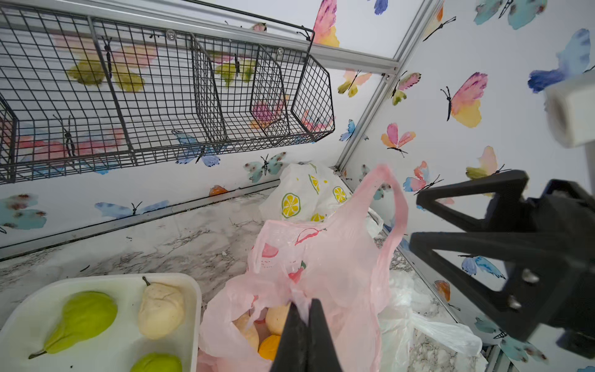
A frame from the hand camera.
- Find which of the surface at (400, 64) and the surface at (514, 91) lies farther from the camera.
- The surface at (400, 64).
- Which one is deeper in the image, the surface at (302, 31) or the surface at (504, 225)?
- The surface at (302, 31).
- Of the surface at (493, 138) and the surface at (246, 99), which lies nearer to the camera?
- The surface at (246, 99).
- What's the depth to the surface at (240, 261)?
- 51.5 centimetres.
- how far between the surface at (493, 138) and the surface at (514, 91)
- 10.2 centimetres.
